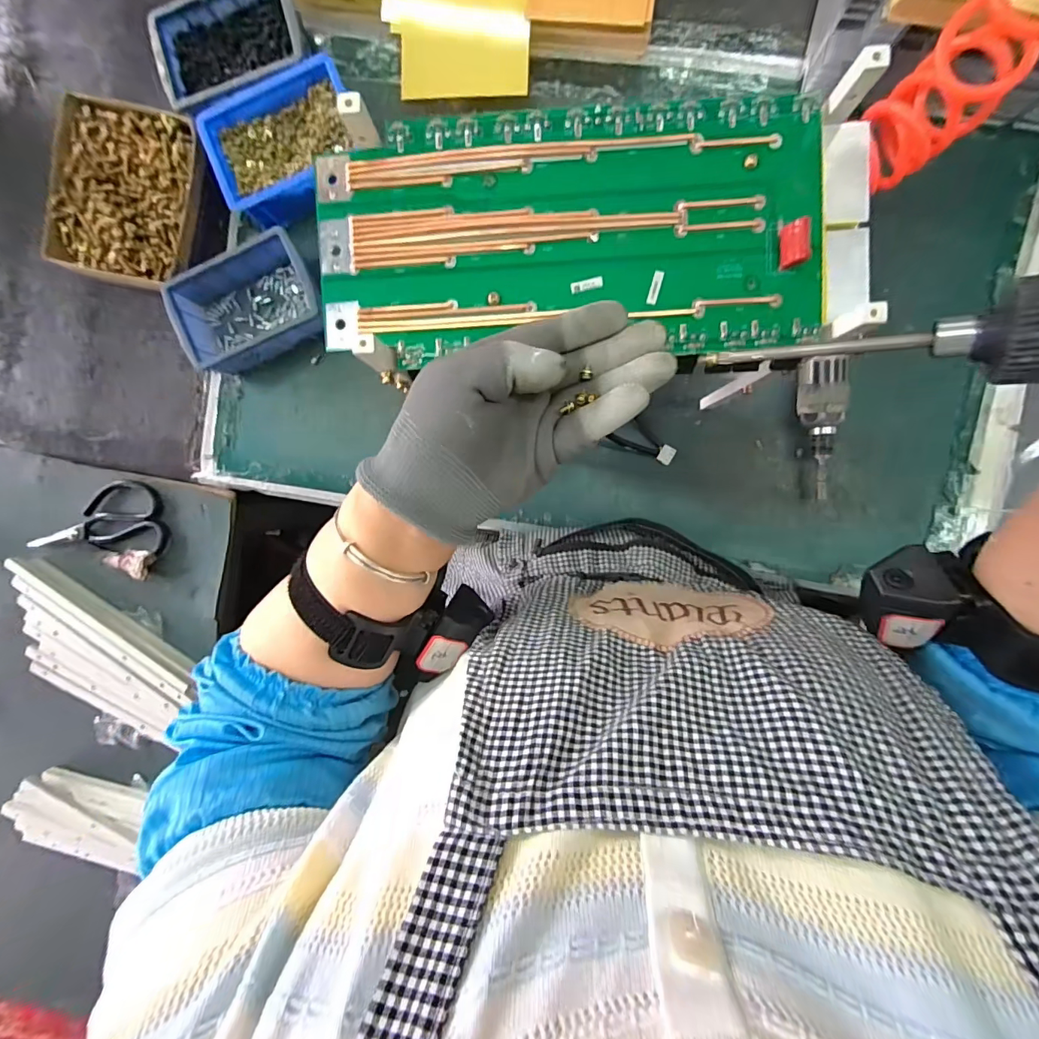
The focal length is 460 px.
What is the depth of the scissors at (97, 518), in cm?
52.8
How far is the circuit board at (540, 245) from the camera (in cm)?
26.6
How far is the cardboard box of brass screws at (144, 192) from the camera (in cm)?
48.7
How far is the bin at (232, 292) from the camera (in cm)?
48.4
